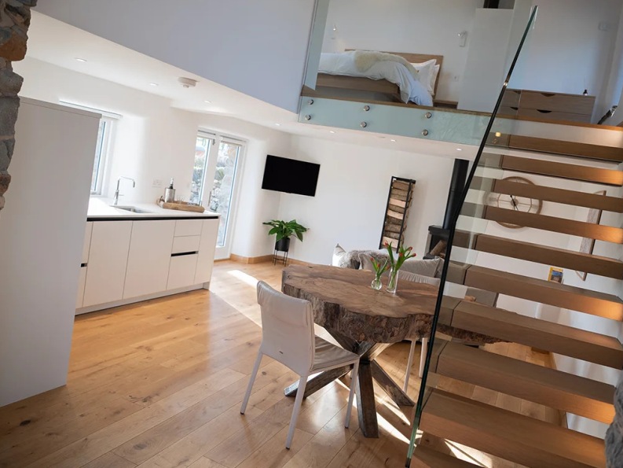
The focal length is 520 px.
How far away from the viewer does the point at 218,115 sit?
676 centimetres

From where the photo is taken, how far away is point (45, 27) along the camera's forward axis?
9.66ft

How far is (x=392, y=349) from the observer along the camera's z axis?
5066 millimetres

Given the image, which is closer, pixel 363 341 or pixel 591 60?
pixel 363 341

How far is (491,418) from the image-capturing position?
2398 millimetres

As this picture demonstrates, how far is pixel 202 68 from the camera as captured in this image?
12.4ft

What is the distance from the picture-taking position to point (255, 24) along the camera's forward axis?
4183 mm

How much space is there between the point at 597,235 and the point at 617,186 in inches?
27.4

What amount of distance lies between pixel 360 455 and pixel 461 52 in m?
6.03

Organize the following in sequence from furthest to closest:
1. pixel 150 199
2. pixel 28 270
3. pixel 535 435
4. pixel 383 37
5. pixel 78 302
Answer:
pixel 383 37 → pixel 150 199 → pixel 78 302 → pixel 28 270 → pixel 535 435

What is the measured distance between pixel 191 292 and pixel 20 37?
3.88 meters

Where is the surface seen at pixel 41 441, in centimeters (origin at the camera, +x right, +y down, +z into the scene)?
(-136, 104, 263)

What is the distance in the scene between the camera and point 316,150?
8688mm

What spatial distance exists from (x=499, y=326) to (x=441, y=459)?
737 mm

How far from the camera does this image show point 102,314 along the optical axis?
4.71 meters

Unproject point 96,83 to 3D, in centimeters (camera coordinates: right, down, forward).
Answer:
(-207, -145, 502)

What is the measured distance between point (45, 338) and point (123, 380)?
622 millimetres

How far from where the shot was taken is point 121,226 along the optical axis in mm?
4703

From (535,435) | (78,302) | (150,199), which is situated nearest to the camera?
(535,435)

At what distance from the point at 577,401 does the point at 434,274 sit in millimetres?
3095

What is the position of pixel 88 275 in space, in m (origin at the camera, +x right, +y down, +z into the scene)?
(-1.91, 0.36, 4.47)

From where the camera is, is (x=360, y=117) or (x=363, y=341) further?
(x=360, y=117)

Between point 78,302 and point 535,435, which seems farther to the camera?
point 78,302
